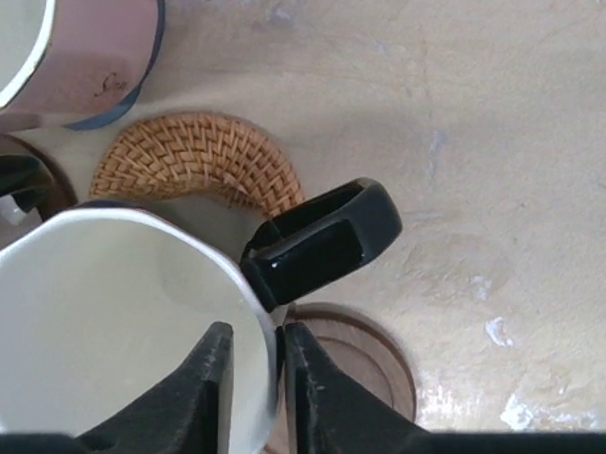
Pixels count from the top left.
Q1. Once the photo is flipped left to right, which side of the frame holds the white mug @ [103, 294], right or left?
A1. right

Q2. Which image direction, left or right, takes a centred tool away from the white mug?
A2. right

